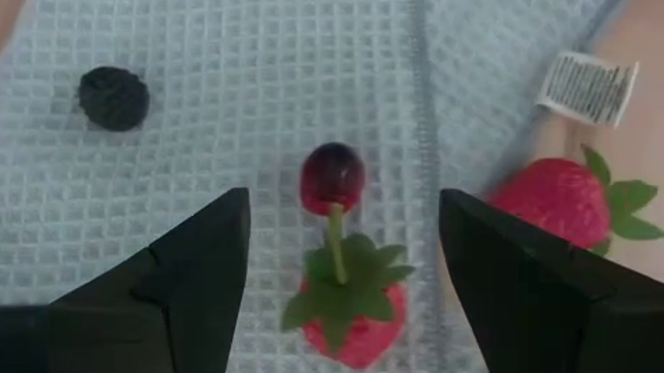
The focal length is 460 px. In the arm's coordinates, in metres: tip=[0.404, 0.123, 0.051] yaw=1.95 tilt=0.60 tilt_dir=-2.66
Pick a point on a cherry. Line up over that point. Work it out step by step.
Cherry: pixel (333, 177)
Spot straight below the gripper: (354, 217)
Gap right in the picture ≈ -0.006 m
Gap up in the picture ≈ 0.011 m
Picture right, in the arm's axes = (cos(yaw), sin(yaw)) = (cos(1.95), sin(1.95)) = (-0.370, 0.929)
Picture up, in the arm's axes = (-sin(yaw), cos(yaw)) = (-0.929, -0.370)
Move = gap right × picture right + gap up × picture up = -0.006 × (-0.370, 0.929) + 0.011 × (-0.929, -0.370) = (-0.008, -0.010) m
New position = tip + move = (0.404, 0.123) + (-0.008, -0.010) = (0.396, 0.113) m
Length of the move = √((-0.008)² + (-0.010)²) = 0.013 m
Lined up already (within 0.02 m)? 0.013 < 0.02, so yes
